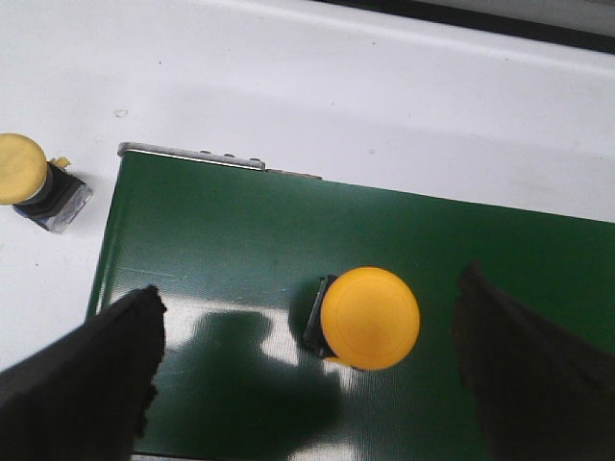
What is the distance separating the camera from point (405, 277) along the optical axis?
0.259 meters

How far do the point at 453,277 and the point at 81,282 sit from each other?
229mm

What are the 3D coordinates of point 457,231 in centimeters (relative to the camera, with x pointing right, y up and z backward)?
(8.5, -1.3, -26.8)

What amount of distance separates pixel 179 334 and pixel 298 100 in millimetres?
190

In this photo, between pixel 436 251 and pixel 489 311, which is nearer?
pixel 489 311

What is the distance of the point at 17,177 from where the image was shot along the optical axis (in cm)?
24.3

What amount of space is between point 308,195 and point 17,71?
0.228 metres

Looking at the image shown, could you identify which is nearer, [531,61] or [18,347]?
[18,347]

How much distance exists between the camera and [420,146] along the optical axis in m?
0.352

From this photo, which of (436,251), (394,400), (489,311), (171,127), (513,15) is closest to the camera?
(489,311)

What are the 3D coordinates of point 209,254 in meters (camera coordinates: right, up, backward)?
(-0.052, -0.024, -0.250)

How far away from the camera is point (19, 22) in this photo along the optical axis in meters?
0.336

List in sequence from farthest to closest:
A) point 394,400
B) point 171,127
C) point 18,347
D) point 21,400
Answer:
point 171,127 → point 18,347 → point 394,400 → point 21,400

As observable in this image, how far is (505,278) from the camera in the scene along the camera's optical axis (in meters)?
0.265

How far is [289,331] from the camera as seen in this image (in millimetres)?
246

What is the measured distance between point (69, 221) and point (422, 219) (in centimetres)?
22.2

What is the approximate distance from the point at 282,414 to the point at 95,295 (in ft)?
0.366

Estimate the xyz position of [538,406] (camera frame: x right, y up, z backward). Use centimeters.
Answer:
(4.1, -3.5, -8.5)

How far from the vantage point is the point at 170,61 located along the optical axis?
0.343 meters

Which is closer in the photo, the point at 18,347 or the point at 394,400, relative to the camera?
the point at 394,400

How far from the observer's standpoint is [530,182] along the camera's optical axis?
1.166 ft

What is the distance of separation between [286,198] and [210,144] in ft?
0.326

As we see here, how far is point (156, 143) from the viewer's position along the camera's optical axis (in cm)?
32.8
